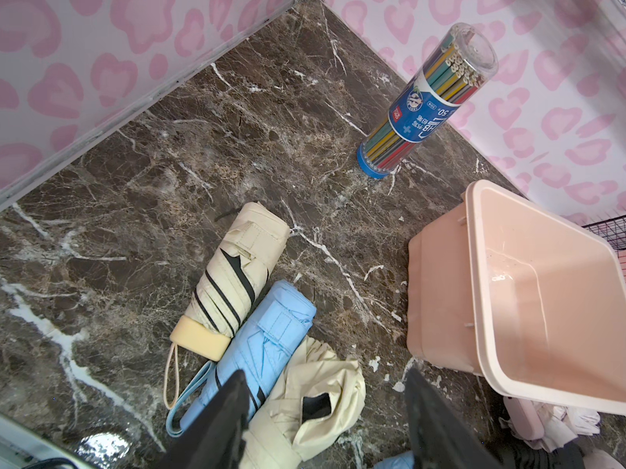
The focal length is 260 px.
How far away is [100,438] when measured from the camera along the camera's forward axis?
23.9 centimetres

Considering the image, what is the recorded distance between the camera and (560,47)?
0.417 m

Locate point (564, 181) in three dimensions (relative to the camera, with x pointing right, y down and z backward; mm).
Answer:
(558, -109, -552)

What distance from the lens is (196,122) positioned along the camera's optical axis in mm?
360

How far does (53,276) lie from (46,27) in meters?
0.217

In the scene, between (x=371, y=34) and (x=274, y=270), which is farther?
(x=371, y=34)

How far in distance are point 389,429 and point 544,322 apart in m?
0.314

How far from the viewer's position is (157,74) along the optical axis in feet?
1.221

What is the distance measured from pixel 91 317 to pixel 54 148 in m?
0.180

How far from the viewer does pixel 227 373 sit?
255 millimetres

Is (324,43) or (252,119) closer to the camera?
(252,119)

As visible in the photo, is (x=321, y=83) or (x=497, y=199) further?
(x=321, y=83)

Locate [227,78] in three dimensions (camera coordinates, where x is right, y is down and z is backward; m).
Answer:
(-0.126, -0.218, -0.397)

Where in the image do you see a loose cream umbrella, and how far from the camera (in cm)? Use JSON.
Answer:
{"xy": [309, 398], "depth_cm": 24.0}

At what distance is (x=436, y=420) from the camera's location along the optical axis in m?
0.069

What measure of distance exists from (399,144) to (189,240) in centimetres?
29.8

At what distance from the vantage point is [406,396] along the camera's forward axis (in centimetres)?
9.4

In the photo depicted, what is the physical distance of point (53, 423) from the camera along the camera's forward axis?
9.18 inches
